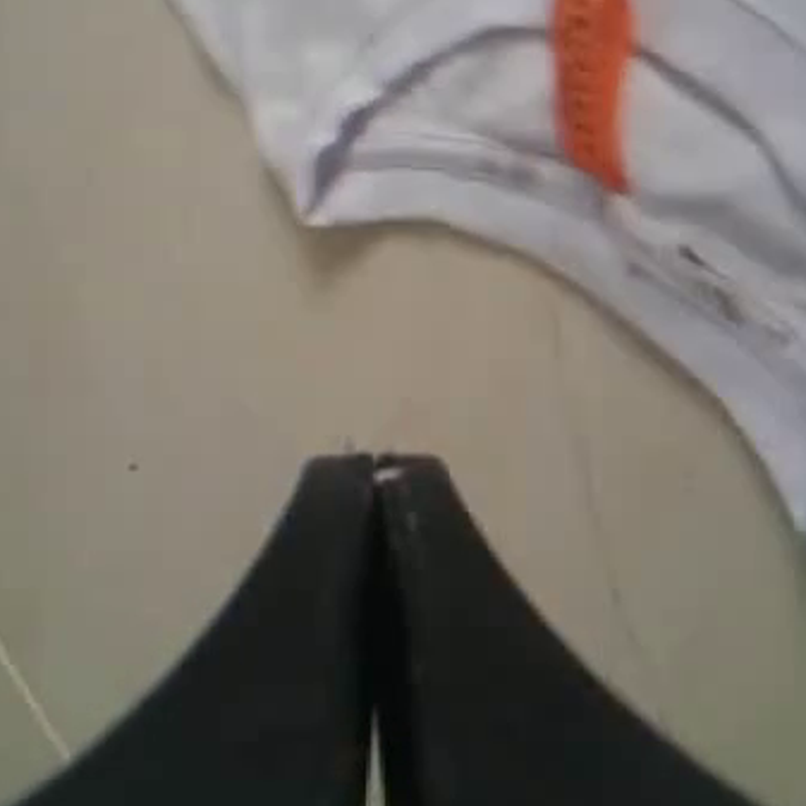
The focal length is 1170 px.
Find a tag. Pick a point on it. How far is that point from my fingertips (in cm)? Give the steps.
Where the fingertips would meet: at (384, 543), depth ≈ 12.0 cm
Tag: at (587, 82), depth ≈ 26.2 cm
Ahead = object depth - fingertip depth = 26.2 - 12.0 = 14.2 cm
Right of the fingertips ≈ 4.7 cm
Down from the fingertips ≈ -6.5 cm
Total distance = √(ahead² + right² + down²) = √(14.2² + 4.7² + (-6.5)²) = 16.3 cm
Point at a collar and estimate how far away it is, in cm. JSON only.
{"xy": [563, 223], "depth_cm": 28.4}
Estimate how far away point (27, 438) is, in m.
0.54
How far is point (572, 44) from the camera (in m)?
0.26
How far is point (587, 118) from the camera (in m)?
0.26
